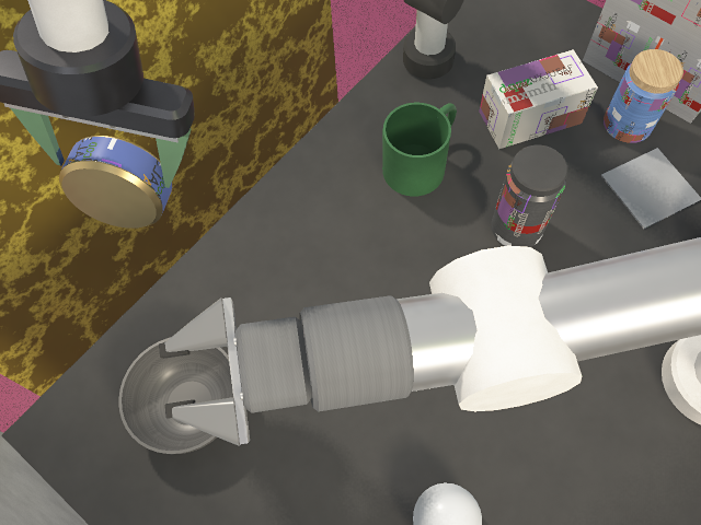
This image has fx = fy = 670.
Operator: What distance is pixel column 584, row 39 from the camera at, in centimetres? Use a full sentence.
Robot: Seen from the camera, pixel column 584, row 39 lies at a depth of 96.0 cm.
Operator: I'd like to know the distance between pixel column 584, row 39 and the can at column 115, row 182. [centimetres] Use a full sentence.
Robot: The estimated distance from the can at column 115, row 182 to pixel column 584, row 39 is 72.0 cm.
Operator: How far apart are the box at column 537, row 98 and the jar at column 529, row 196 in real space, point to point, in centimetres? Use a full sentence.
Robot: In the real scene, the box at column 537, row 98 and the jar at column 529, row 196 are separated by 17.7 cm, point to point.
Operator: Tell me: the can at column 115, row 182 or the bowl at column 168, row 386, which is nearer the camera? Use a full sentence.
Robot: Of the can at column 115, row 182 and the bowl at column 168, row 386, the camera is closer to the can.
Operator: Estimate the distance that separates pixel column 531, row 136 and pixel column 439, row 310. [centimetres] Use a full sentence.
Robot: Going straight from pixel column 531, row 136 to pixel column 439, row 310 covers 52.3 cm.
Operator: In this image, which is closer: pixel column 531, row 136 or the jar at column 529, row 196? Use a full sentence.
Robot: Of pixel column 531, row 136 and the jar at column 529, row 196, the lower depth value goes to the jar at column 529, row 196.
